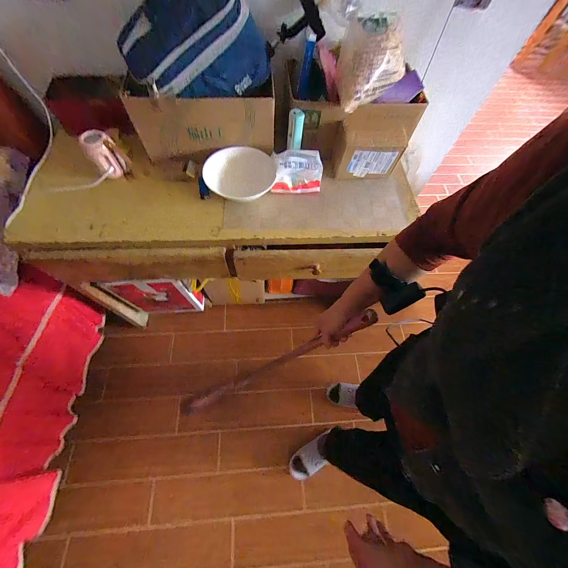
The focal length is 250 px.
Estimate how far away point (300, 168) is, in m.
0.687
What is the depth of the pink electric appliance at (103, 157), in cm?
68.6
